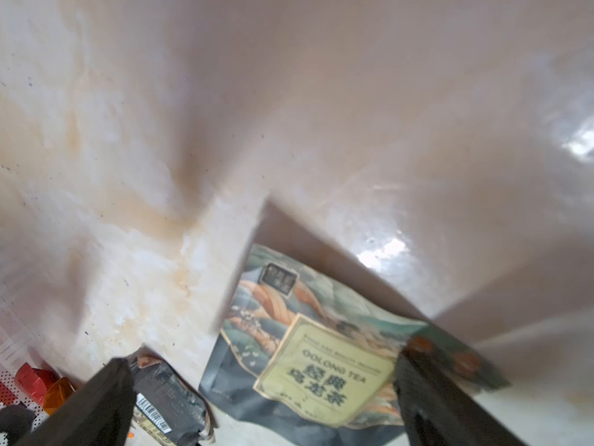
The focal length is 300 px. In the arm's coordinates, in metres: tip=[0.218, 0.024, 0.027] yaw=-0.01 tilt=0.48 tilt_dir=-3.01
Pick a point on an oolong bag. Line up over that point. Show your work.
Oolong bag: pixel (309, 363)
Going straight down, the gripper lands at: (287, 334)
Error right in the image ≈ 0.009 m
Error up in the image ≈ -0.010 m
Image right, in the arm's axes = (cos(yaw), sin(yaw)) = (cos(-0.01), sin(-0.01)) = (1.000, -0.010)
Image up, in the arm's axes = (-sin(yaw), cos(yaw)) = (0.010, 1.000)
Move = error right · image right + error up · image up = 0.009 · (1.000, -0.010) + (-0.010) · (0.010, 1.000) = (0.009, -0.010) m
Target = tip + move = (0.218, 0.024) + (0.009, -0.010) = (0.227, 0.014) m
Length of the move = √(0.009² + (-0.010)²) = 0.013 m
Lined up to begin with (within 0.02 m)? 0.013 < 0.02, so yes
